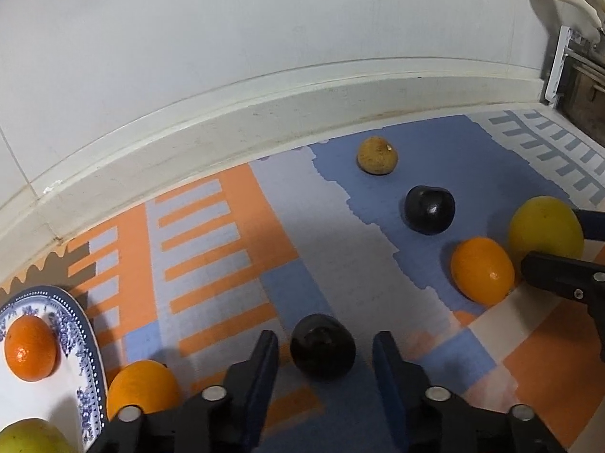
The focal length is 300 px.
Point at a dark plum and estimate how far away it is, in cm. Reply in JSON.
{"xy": [323, 346], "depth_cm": 10.6}
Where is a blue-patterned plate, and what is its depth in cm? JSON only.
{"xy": [88, 370], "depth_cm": 10.5}
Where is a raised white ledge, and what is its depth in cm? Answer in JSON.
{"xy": [232, 116], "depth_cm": 20.5}
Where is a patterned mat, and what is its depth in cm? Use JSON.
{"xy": [243, 245], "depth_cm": 16.7}
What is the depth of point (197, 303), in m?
0.144
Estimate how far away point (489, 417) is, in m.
0.067
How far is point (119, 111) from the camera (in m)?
0.164
